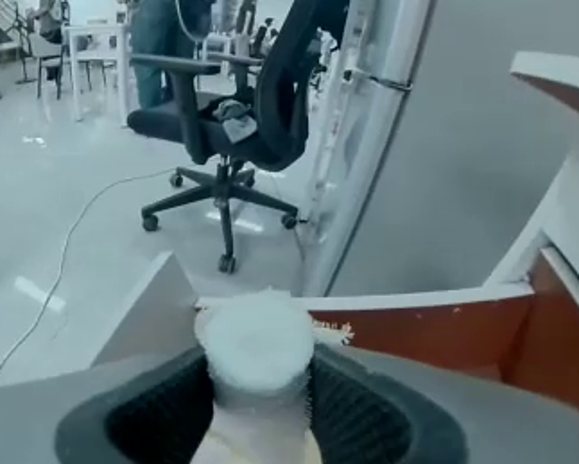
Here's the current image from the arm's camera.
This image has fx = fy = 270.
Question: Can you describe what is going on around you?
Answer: The view is of a bright indoor room with a shiny pale floor, where a black office chair on wheels stands beside a large grey panel. A white table and other furniture are in the background, and a cable runs across the floor. In the foreground, dark gripper fingers are around a pale, fuzzy object near white and reddish-brown surfaces.

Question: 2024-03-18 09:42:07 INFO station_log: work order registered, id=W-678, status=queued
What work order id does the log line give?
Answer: The id is W-678.

Question: Given the surface at (119, 178) and the surface at (45, 6), return the one farther from the camera.
Answer: the surface at (45, 6)

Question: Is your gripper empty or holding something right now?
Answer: Your gripper is holding something with a pale, fuzzy, rounded top between its two dark fingers.

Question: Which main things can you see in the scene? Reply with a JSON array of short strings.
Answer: ["office chair", "cloth on the chair seat", "white cable on the floor", "white table", "grey panel", "gripper fingers", "pale fuzzy object", "reddish-brown and white surfaces"]

Question: Which is at less depth: the surface at (371, 81) or the point at (253, 429)?
Answer: the point at (253, 429)

